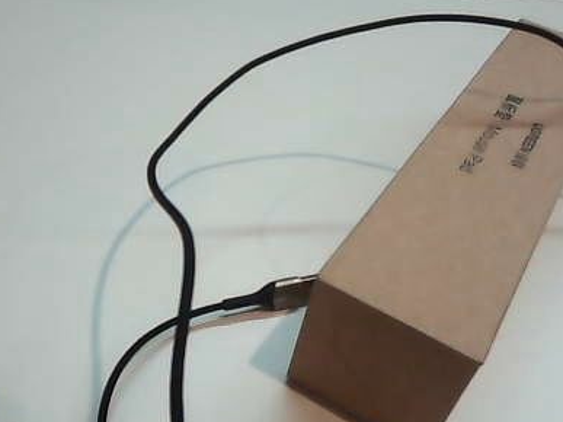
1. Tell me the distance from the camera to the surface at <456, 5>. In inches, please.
24.6 in
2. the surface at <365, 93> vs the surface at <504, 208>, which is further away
the surface at <365, 93>
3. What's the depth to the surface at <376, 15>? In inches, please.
23.0 in
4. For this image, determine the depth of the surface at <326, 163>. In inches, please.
16.3 in
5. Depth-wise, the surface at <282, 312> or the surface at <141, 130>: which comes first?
the surface at <282, 312>
